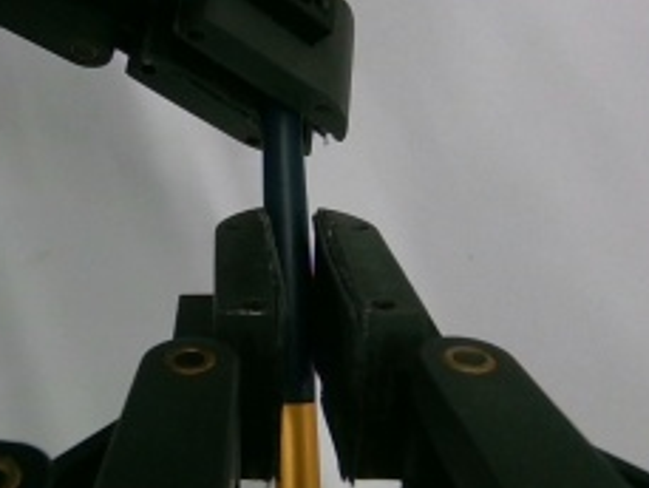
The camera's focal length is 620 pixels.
what depth is the pencil at (287,188) at
Answer: 9.3 centimetres
Please verify whether the lens is less than 3 centimetres from the spot at pixel (401,293). Return a boolean.
Answer: false
Distance between the spot at pixel (341,188) and the pencil at (287,188) please
Answer: 10.3 centimetres
Which of the spot at pixel (228,330) and the spot at pixel (60,262) is at the greater distance from the camera?
Answer: the spot at pixel (60,262)
